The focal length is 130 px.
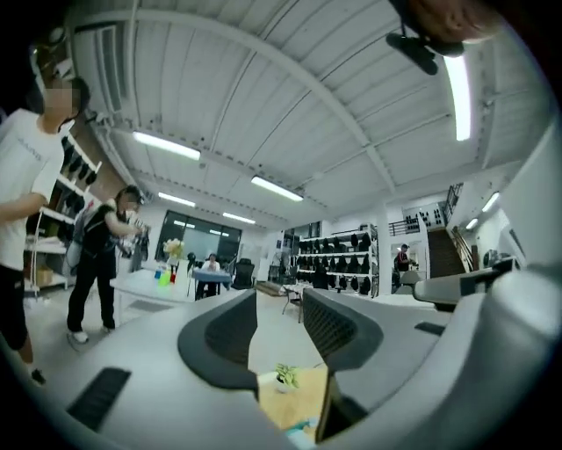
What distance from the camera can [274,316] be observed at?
2.43 metres

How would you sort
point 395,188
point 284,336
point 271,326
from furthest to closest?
point 395,188 > point 271,326 > point 284,336

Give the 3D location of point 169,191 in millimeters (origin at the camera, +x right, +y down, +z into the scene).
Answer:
(-3395, -1079, 3390)

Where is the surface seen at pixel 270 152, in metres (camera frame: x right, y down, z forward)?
(-0.165, -1.301, 2.184)

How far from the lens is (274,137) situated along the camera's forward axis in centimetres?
186.2

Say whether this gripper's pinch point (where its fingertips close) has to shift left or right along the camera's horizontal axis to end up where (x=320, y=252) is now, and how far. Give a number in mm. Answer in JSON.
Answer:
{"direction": "right", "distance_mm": 1024}

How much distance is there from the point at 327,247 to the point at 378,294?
5.145ft

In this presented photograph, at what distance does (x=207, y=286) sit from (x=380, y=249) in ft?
13.09

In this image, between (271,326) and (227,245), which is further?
(227,245)

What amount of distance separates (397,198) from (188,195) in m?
5.56

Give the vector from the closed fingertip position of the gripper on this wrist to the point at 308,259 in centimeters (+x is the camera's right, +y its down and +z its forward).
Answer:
(76.0, 83.8, 328.6)

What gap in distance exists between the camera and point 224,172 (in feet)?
9.20

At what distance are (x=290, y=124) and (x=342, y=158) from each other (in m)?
1.10

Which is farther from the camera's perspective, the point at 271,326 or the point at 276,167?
the point at 276,167

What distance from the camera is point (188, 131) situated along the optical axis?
5.612 feet

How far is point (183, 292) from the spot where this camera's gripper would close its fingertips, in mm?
1091

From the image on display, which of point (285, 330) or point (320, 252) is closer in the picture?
point (285, 330)

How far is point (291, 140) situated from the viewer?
1.88m

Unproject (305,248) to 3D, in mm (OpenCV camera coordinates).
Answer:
(720, 629, 3656)

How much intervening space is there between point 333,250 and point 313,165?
1.91m

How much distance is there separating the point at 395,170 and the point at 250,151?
281.9cm

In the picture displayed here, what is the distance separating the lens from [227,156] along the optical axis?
2309mm

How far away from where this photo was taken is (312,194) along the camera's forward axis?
3.40m

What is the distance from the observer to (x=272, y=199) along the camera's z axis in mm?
3827

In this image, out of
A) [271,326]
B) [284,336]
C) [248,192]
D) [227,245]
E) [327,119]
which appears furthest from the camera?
[227,245]

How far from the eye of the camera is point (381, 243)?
97.65 inches

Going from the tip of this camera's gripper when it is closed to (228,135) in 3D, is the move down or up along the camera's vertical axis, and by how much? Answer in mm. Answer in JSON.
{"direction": "up", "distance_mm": 1522}
